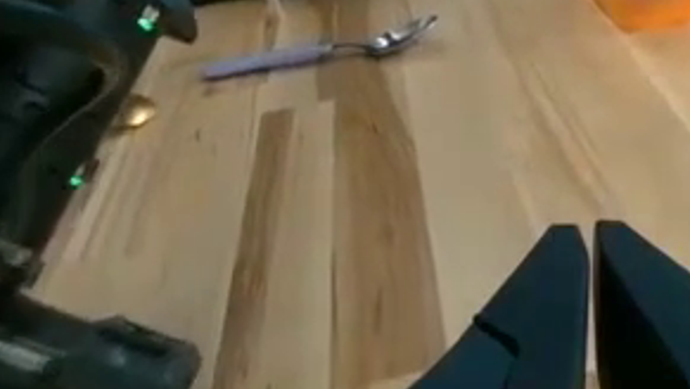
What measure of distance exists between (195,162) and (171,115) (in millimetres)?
71

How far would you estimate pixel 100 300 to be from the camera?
1.230ft

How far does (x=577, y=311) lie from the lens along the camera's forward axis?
0.244 ft

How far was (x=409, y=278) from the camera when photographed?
328mm

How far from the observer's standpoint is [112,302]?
1.216 ft

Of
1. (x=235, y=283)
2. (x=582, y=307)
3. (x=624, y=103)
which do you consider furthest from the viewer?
(x=624, y=103)

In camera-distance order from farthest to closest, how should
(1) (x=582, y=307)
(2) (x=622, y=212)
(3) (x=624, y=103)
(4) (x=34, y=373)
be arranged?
(3) (x=624, y=103) → (2) (x=622, y=212) → (4) (x=34, y=373) → (1) (x=582, y=307)

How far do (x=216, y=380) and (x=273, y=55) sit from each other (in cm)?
28.8

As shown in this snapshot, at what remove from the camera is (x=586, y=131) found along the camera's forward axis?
1.244 feet

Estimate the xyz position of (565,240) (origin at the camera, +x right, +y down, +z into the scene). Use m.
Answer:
(0.028, 0.006, 0.096)

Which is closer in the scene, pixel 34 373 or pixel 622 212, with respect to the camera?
pixel 34 373

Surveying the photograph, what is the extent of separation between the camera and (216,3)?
0.678 meters

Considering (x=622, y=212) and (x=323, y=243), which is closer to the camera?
(x=622, y=212)

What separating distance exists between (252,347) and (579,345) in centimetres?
26.3

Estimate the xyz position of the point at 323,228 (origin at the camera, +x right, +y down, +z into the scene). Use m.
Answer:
(-0.008, 0.015, 0.373)

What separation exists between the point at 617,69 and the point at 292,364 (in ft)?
0.815

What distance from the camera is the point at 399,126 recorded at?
1.416ft

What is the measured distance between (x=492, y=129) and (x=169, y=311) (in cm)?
17.9

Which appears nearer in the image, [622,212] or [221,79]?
[622,212]

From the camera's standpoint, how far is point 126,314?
1.180 ft

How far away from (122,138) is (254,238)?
0.164 meters

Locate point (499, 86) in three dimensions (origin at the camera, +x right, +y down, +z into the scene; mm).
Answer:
(90, -63, 442)

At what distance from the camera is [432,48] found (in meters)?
0.506
